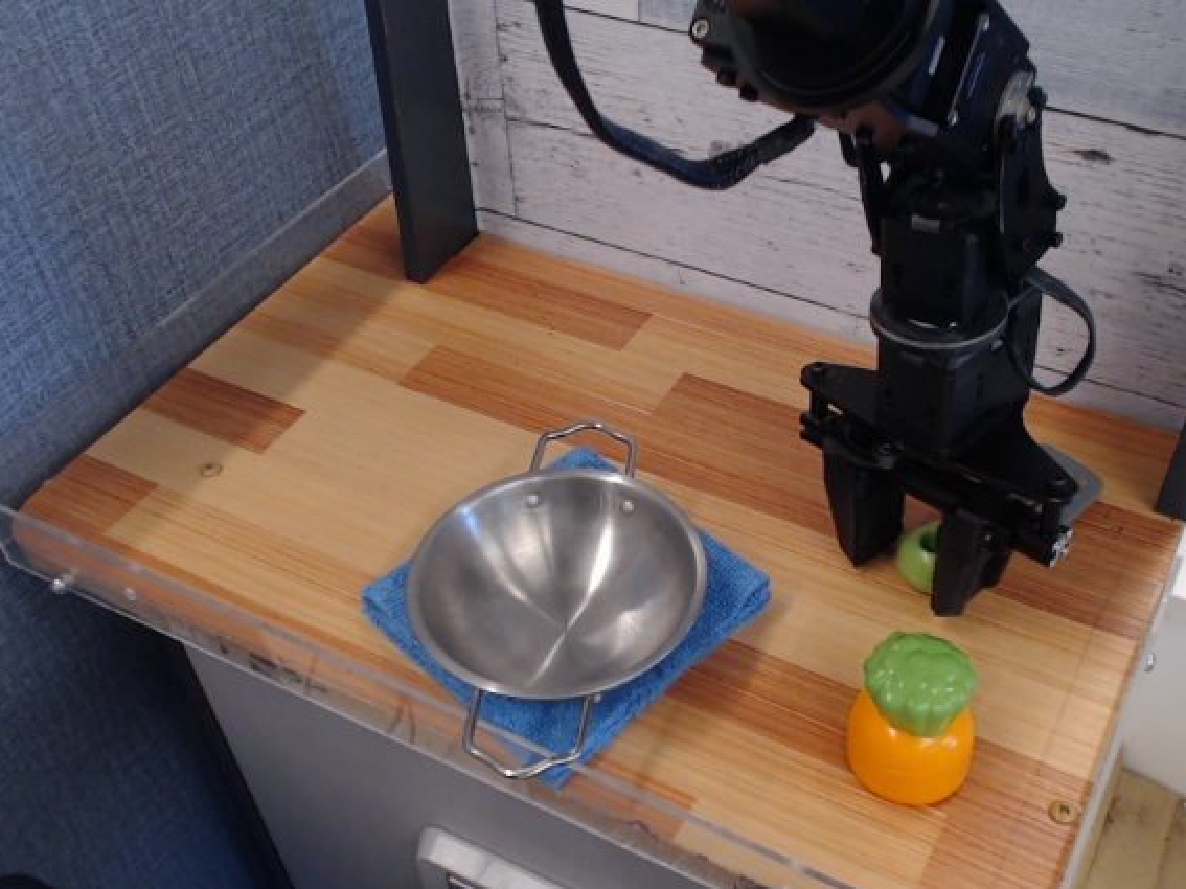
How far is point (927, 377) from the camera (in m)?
0.38
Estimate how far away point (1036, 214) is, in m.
0.35
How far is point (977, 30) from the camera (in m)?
0.30
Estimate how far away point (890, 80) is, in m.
0.27
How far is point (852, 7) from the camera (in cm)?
24.4
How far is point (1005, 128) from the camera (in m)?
0.32
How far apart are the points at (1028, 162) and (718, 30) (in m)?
0.10
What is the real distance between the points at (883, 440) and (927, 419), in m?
0.04
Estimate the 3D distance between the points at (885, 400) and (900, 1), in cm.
16.2
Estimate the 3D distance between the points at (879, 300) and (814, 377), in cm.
5.4
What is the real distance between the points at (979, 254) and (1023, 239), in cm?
1.4
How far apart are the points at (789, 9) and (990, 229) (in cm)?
13.5
